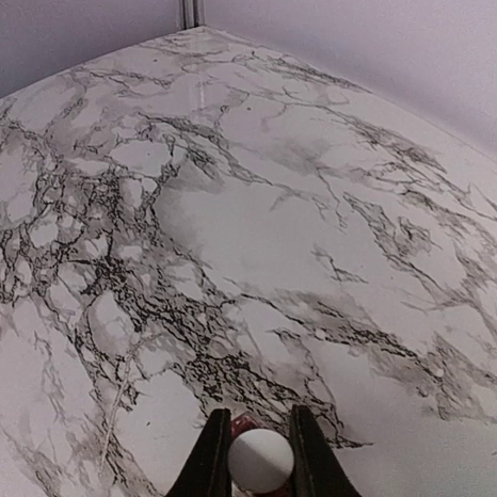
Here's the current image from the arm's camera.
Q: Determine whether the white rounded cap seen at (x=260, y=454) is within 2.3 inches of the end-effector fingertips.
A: Yes.
